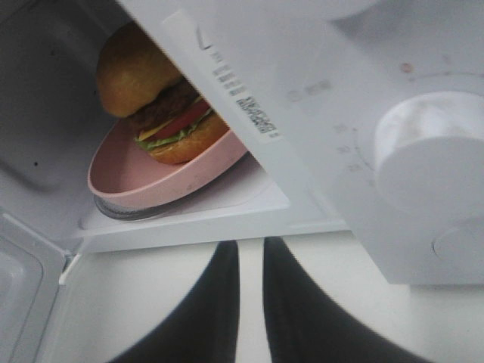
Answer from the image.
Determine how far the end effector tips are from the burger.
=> 0.192 m.
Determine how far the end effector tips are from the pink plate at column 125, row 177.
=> 0.255 m.
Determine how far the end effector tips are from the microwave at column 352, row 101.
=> 0.065 m.
